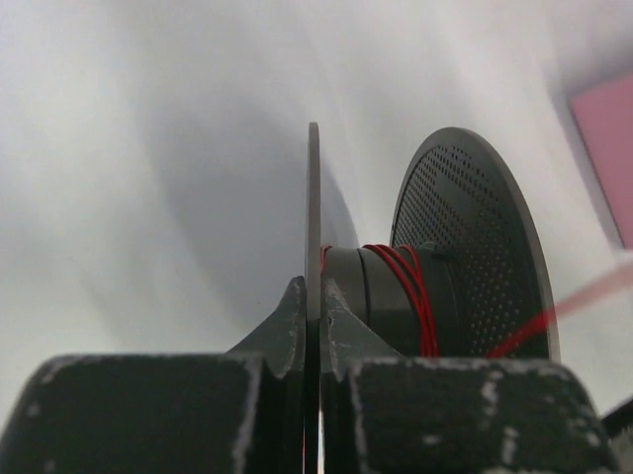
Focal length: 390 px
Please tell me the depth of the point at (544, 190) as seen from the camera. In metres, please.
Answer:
Approx. 0.367 metres
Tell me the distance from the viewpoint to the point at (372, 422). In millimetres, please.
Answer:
Approx. 30 millimetres
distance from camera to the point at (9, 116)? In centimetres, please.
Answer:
Approx. 25.0 centimetres
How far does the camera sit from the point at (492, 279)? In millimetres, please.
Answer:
Approx. 135 millimetres
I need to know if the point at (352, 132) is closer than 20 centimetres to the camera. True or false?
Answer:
False
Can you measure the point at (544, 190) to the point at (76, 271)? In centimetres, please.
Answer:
Approx. 40.2 centimetres
